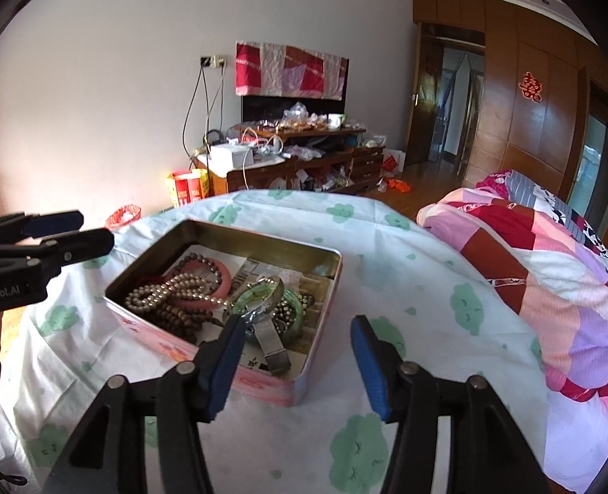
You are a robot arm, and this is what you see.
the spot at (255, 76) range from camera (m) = 1.18
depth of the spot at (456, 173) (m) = 3.30
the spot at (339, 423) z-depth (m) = 0.15
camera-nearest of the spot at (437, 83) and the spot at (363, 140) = spot at (363, 140)
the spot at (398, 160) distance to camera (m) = 2.59
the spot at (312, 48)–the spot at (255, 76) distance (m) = 0.64
